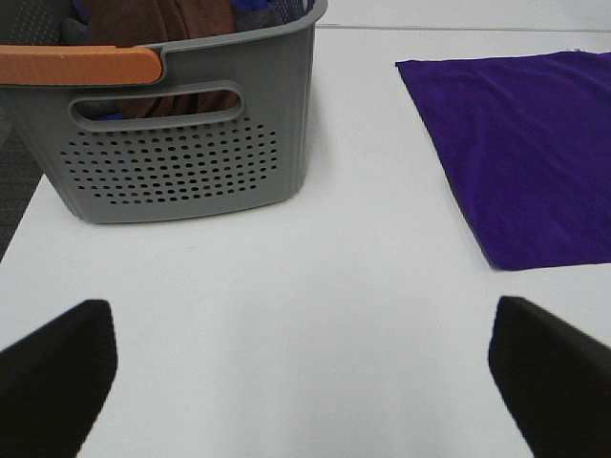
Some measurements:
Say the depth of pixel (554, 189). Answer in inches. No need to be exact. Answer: Depth: 19 inches.
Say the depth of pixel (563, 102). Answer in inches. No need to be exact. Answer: Depth: 23 inches.
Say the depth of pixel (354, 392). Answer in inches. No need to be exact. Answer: Depth: 14 inches.
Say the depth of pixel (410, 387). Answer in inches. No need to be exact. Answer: Depth: 14 inches.
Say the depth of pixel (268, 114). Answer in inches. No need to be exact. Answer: Depth: 14 inches.
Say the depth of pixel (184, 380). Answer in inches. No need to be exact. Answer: Depth: 14 inches.
